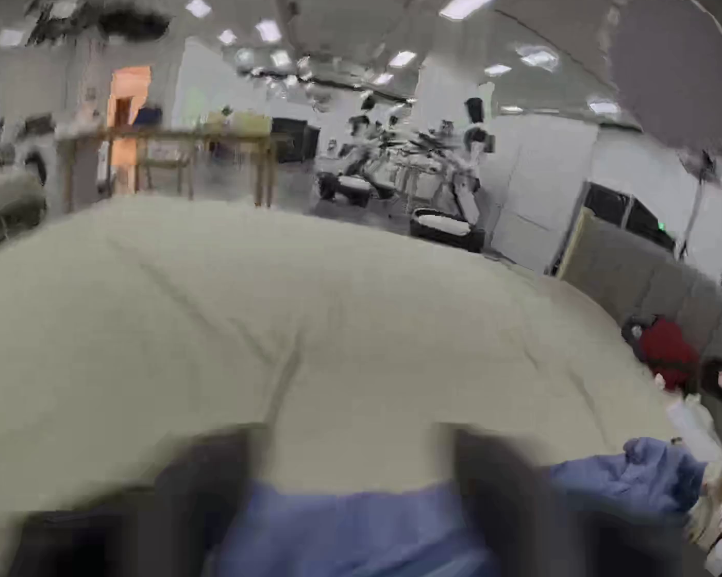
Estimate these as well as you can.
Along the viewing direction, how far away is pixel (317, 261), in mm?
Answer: 653 mm
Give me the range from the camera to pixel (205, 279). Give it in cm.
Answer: 46.4 cm
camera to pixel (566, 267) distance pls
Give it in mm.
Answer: 1199 mm
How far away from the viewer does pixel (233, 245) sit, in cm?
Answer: 63.1 cm
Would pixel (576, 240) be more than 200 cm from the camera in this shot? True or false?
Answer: false
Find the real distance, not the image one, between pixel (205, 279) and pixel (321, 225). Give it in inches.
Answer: 21.1 in
